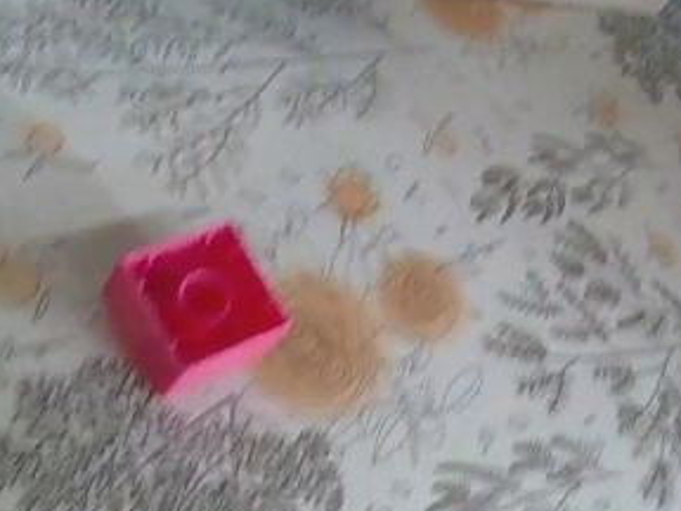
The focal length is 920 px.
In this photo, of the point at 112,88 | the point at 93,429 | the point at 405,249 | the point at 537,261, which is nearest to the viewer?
the point at 93,429

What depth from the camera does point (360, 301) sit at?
0.27 m

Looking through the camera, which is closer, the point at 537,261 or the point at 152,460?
the point at 152,460

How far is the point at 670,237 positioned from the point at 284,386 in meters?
0.18

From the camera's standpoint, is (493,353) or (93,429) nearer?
(93,429)

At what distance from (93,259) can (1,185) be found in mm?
29

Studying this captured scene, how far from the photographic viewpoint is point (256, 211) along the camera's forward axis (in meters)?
0.27

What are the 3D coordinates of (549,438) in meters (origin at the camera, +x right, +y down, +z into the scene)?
(0.065, 0.057, 0.280)

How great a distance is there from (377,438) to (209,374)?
0.168 feet

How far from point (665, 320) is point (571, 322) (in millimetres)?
47

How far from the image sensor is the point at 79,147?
0.843ft

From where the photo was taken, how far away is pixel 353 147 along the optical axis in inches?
11.84

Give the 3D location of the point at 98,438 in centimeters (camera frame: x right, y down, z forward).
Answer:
(-5.6, 4.3, 22.3)

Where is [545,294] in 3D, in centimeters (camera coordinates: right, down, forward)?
(7.0, 1.3, 30.8)

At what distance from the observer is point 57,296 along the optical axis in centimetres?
23.5

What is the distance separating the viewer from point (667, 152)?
379mm

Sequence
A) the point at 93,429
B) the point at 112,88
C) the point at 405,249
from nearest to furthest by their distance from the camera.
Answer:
the point at 93,429 < the point at 112,88 < the point at 405,249

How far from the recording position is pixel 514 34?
36.8cm

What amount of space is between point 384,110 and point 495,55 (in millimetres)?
68

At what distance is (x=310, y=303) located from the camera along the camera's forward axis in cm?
26.6

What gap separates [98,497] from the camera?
0.711 feet

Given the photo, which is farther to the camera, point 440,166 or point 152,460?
point 440,166

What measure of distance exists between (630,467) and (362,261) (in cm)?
10.9
